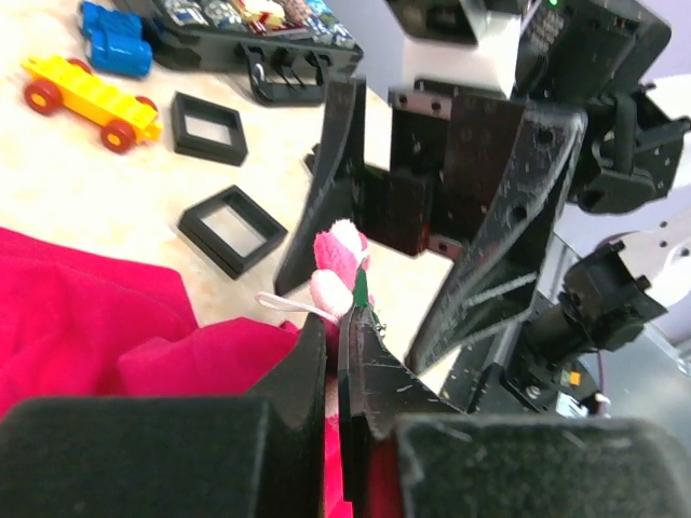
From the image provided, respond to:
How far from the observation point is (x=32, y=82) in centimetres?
37.4

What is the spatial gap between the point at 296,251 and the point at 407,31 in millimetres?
122

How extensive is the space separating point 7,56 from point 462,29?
41.6 centimetres

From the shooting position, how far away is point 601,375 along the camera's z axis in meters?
0.579

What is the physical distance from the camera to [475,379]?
1.609 feet

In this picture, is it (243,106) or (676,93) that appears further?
(243,106)

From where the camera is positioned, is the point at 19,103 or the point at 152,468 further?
the point at 19,103

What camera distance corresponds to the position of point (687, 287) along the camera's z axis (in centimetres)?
43.7

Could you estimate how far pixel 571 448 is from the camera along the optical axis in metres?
0.033

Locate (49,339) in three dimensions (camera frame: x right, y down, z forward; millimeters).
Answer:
(-176, 48, 274)

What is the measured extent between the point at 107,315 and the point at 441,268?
15.15 inches

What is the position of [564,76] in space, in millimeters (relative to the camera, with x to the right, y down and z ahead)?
(116, -97, 247)

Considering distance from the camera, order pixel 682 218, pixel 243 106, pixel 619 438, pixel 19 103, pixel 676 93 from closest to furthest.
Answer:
pixel 619 438, pixel 676 93, pixel 19 103, pixel 682 218, pixel 243 106

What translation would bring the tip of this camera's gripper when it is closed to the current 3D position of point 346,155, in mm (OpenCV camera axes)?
(1, -75, 101)

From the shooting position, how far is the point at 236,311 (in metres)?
0.375

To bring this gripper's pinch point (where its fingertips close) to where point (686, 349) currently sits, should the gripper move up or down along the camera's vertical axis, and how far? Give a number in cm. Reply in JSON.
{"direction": "down", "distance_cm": 12.9}

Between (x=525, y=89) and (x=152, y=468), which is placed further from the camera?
(x=525, y=89)

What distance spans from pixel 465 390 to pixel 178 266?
0.302 metres

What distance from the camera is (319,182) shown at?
0.823 ft

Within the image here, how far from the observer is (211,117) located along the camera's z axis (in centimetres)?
49.7

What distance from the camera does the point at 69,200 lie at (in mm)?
356

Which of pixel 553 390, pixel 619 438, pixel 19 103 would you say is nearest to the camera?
pixel 619 438

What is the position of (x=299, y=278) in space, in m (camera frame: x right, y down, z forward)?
(-0.025, 0.011, 0.249)

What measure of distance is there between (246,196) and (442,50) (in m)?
0.255

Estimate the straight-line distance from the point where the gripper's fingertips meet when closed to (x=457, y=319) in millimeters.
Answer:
78

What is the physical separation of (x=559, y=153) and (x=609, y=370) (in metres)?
0.539

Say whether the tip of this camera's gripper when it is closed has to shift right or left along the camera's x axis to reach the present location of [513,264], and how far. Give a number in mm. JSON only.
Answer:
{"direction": "right", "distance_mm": 82}
